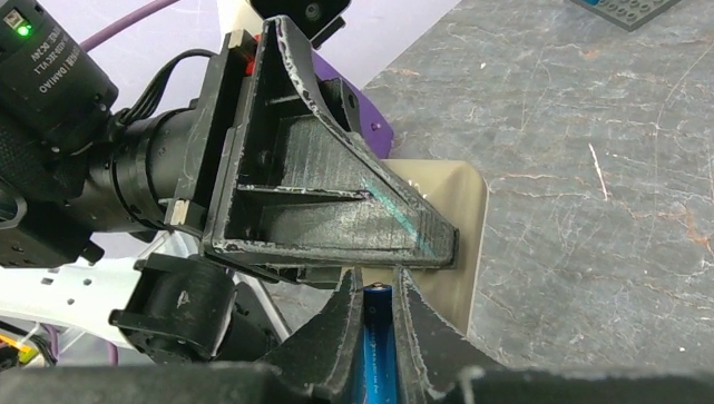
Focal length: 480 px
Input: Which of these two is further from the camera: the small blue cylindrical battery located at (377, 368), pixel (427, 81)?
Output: I think pixel (427, 81).
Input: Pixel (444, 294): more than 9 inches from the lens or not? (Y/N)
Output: N
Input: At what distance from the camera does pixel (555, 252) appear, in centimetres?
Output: Close to 39.5 centimetres.
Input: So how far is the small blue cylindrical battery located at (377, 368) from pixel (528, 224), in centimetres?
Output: Roughly 31.9 centimetres in a straight line.
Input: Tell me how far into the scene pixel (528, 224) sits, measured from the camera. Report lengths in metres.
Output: 0.424 metres, roughly.
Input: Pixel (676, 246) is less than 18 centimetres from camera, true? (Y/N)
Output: N
